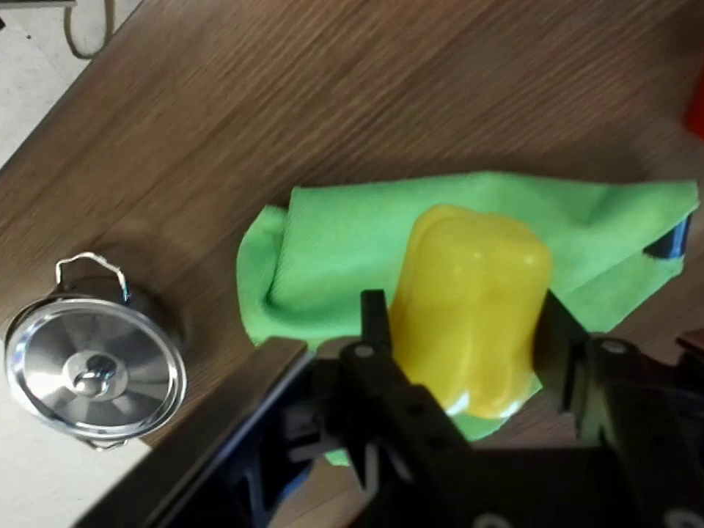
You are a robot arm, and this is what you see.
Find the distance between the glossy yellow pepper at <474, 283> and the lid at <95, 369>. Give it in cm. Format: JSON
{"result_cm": 24}

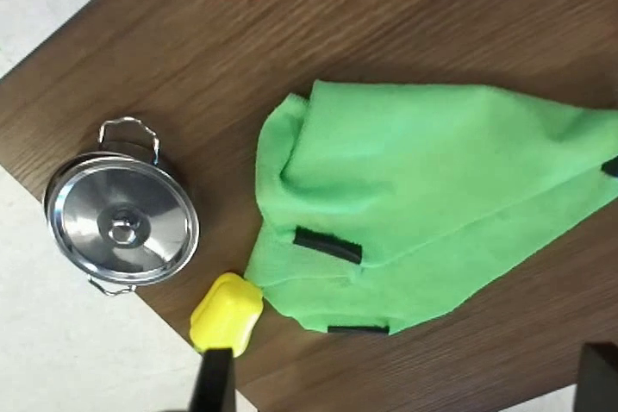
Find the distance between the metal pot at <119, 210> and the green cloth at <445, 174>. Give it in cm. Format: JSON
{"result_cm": 21}

